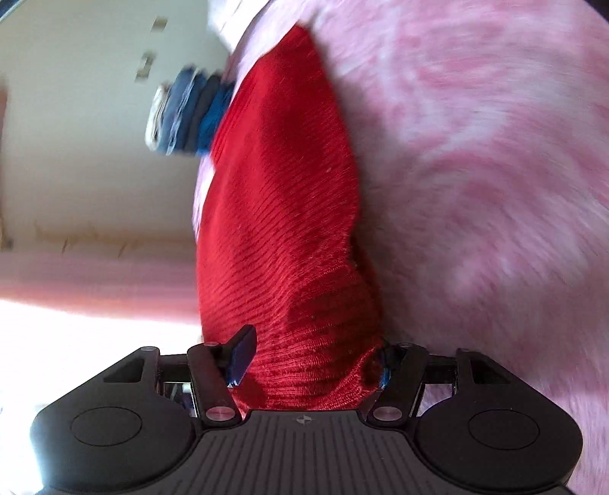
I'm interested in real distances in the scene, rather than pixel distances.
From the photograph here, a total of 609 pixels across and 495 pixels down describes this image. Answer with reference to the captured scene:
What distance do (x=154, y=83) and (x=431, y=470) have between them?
2068 mm

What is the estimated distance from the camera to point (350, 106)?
0.718 ft

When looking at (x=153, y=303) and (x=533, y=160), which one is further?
(x=153, y=303)

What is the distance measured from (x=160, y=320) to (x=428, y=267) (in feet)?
4.66

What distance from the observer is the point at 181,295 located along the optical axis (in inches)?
57.65

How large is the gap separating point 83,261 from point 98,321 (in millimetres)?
518

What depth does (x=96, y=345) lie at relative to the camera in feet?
3.92

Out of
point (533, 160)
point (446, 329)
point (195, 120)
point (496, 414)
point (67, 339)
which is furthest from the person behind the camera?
point (67, 339)

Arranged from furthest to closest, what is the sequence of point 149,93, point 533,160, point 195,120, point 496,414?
1. point 149,93
2. point 195,120
3. point 533,160
4. point 496,414

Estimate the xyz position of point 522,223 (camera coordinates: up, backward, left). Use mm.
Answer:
(22, -103, -104)

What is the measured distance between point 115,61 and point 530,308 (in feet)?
7.04

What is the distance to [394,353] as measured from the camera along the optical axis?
99 millimetres

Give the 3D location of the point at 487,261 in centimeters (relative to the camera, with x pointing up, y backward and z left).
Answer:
(0.5, -12.0, -9.2)

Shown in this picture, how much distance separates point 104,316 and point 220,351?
1.49 metres

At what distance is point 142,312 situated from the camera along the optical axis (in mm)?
1318

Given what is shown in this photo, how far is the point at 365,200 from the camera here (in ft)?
0.65

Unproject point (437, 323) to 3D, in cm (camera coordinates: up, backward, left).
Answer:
(-2.8, -14.2, -7.5)

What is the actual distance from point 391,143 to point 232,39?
29.10 inches

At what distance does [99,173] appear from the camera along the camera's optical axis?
4.988ft

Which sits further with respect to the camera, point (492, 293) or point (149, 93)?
point (149, 93)

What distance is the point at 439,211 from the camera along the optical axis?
14.6cm

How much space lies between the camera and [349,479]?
4.1 centimetres

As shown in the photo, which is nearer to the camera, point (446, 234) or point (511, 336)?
point (511, 336)
